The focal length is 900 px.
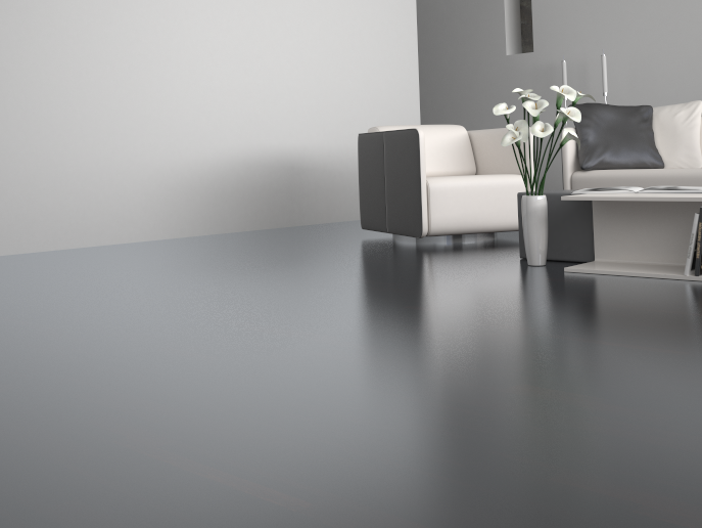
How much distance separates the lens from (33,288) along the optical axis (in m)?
3.78

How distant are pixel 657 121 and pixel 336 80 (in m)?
2.49

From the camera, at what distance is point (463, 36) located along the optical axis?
361 inches

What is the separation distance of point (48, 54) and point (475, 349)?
3.88 metres

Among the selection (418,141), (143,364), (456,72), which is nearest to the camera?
(143,364)

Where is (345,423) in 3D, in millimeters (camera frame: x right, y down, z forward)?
(-11, 296, 1782)

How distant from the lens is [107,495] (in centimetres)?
143

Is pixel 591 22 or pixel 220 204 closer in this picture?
pixel 220 204

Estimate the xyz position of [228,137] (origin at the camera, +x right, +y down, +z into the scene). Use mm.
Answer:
(-874, -892, 6343)

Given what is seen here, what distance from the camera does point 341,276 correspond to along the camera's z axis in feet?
12.8

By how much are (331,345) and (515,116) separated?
6800 mm

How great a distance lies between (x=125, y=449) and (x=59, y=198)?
408 cm

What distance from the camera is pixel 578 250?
4.17m

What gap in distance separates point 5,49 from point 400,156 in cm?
240

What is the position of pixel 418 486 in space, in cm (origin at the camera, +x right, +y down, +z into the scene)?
(10, 33, 145)

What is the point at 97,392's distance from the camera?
204 centimetres

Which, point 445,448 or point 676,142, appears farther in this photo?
point 676,142

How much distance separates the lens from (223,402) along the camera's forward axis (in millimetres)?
1941

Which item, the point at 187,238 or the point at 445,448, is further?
the point at 187,238

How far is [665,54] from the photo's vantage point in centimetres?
777

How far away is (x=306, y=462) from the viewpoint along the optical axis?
5.14 ft

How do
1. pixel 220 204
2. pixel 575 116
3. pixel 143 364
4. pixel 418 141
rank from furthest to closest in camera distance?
pixel 220 204 → pixel 418 141 → pixel 575 116 → pixel 143 364

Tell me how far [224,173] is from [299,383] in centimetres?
441
